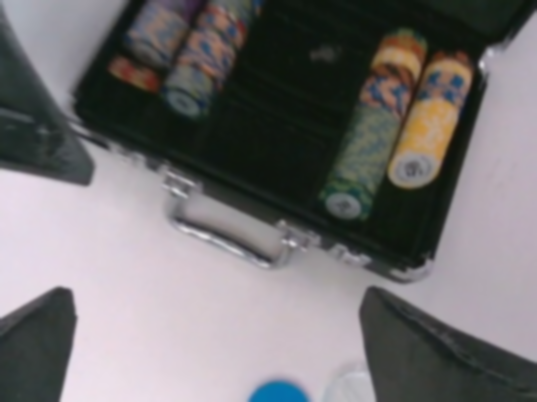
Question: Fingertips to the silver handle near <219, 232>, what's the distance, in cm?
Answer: Straight-line range from the fingertips to the silver handle near <219, 232>: 25.1 cm.

